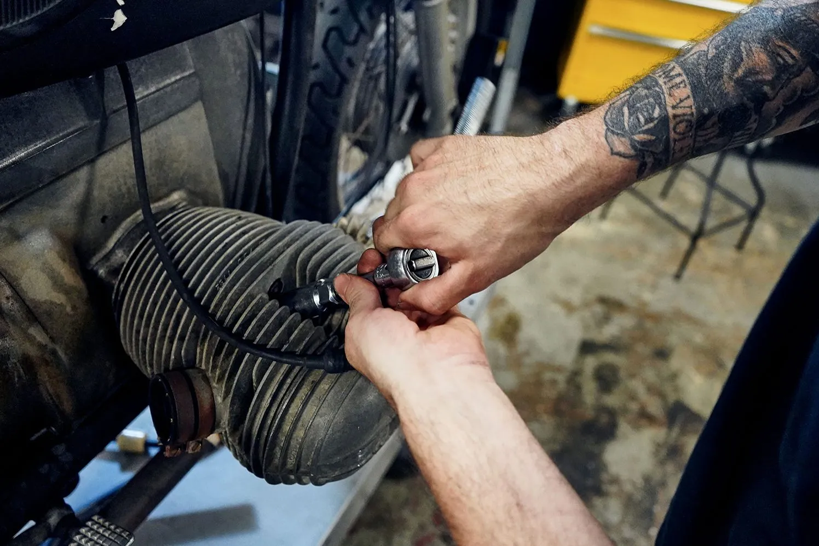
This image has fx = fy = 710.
Width of the black rubber hose please. Give it in centimeters.
0.9cm wide.
depth check: the stool vs the black rubber hose, which is farther
The stool is more distant.
